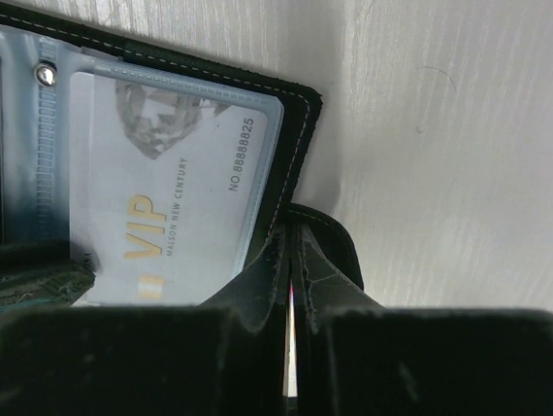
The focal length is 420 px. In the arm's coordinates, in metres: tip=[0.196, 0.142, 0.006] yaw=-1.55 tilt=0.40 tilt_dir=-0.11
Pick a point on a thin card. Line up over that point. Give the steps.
Thin card: at (167, 144)
Going straight down, the gripper lands at: (290, 228)
Error right in the image ≈ -0.036 m
Error up in the image ≈ 0.038 m
Image right, in the arm's axes = (cos(yaw), sin(yaw)) = (cos(-1.55), sin(-1.55)) = (0.021, -1.000)
Image up, in the arm's axes = (-sin(yaw), cos(yaw)) = (1.000, 0.021)
Move = error right × image right + error up × image up = -0.036 × (0.021, -1.000) + 0.038 × (1.000, 0.021) = (0.037, 0.037) m
Target = tip + move = (0.196, 0.142) + (0.037, 0.037) = (0.233, 0.179) m
Length of the move = √(0.037² + 0.037²) = 0.052 m
Lined up to begin with (within 0.02 m)? 0.052 ≥ 0.02, so no
